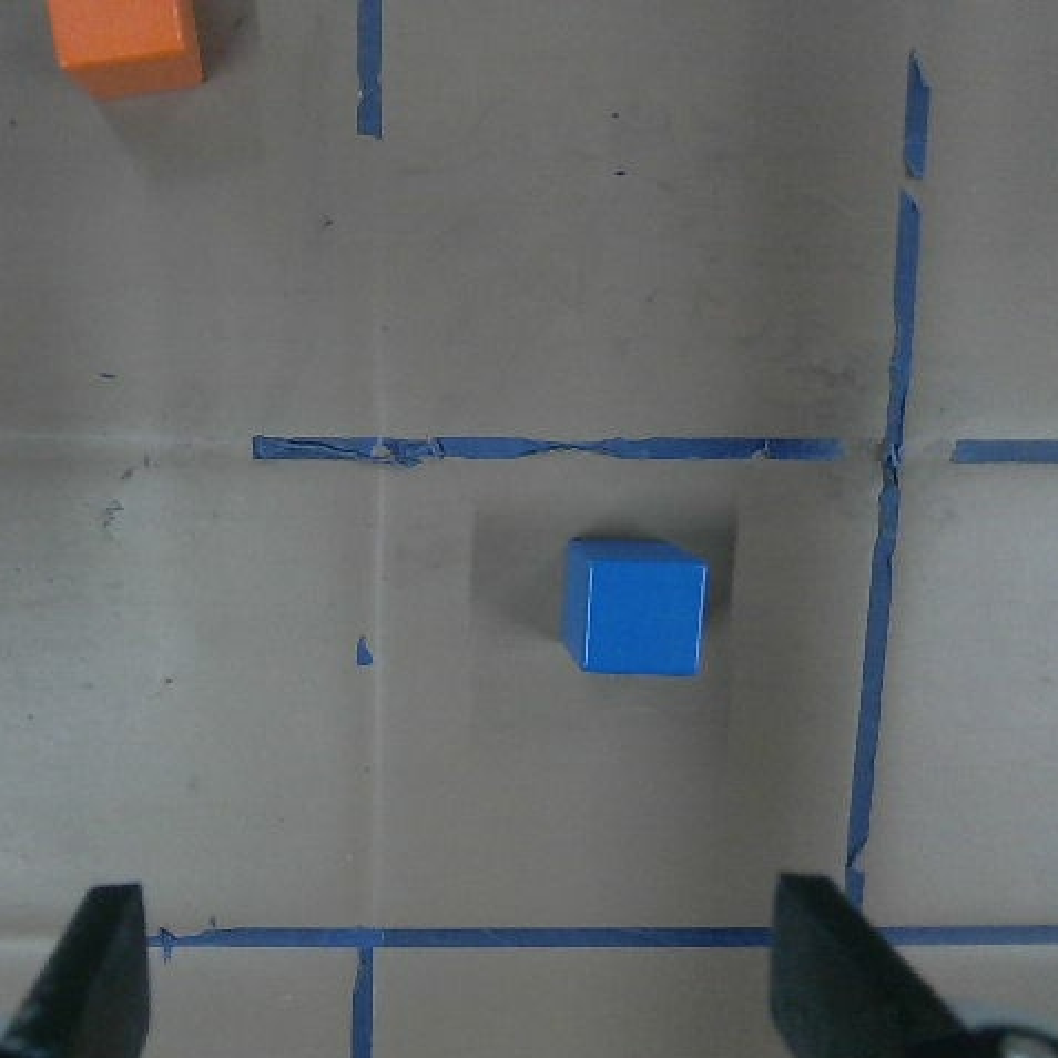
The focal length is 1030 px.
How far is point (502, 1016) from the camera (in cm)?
51.0
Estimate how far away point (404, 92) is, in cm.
43.9
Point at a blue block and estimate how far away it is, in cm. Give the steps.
Location: (635, 593)
Edges: (631, 672), (637, 541)
Size in pixels = √((637 − 631)² + (672 − 541)²) = 131 px
Actual size ≈ 5.8 cm
Depth = focal length × actual size / size in pixels = 1030 × 5.8 / 131 = 45.6 cm
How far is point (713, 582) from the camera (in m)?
0.475
